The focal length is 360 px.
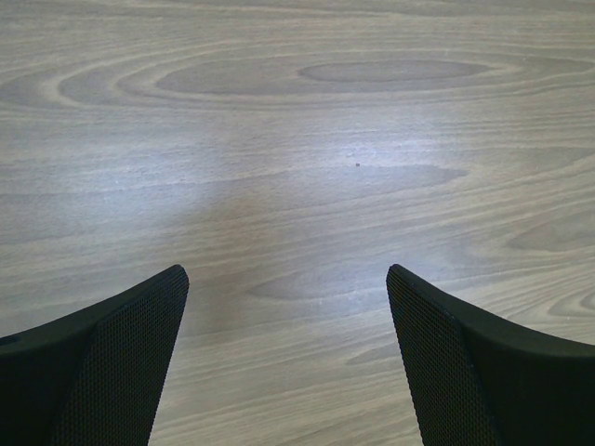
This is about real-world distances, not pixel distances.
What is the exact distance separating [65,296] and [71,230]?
0.139ft

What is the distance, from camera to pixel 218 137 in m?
0.24

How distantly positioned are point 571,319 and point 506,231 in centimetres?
11.0

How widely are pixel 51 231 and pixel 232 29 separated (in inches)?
6.90

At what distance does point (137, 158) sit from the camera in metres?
0.23

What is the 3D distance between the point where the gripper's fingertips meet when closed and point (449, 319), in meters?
0.07

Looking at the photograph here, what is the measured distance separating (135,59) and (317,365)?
24.5 cm

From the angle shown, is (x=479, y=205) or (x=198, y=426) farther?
(x=479, y=205)

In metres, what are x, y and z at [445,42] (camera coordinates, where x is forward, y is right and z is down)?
(0.277, 0.112, -0.143)

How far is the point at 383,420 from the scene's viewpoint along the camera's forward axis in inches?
11.40

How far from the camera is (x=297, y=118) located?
255 mm

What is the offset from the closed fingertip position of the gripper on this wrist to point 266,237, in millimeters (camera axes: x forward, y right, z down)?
(107, -18, -10)

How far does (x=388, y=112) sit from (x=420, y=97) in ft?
0.10

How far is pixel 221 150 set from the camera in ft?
0.80

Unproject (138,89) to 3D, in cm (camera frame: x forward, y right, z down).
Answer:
(23.0, -10.3, -8.9)

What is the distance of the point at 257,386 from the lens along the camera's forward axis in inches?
10.36

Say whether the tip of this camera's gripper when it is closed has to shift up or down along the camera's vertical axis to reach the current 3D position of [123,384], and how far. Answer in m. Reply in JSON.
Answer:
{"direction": "down", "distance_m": 0.025}

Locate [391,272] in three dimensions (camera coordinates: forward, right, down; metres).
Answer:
(0.146, 0.037, 0.018)

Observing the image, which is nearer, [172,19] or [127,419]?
[127,419]

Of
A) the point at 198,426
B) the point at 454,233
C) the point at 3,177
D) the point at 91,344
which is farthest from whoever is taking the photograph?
the point at 454,233

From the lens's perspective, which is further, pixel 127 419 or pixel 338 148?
pixel 338 148

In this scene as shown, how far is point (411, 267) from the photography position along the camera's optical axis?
0.28 m

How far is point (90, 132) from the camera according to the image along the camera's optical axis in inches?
8.89

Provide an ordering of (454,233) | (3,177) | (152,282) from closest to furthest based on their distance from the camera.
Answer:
(152,282), (3,177), (454,233)

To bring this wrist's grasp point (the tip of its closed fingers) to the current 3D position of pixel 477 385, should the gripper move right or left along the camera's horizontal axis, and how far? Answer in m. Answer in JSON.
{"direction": "right", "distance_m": 0.043}

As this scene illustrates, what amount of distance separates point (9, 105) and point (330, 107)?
0.20 m

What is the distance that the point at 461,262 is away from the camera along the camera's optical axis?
29.4 centimetres
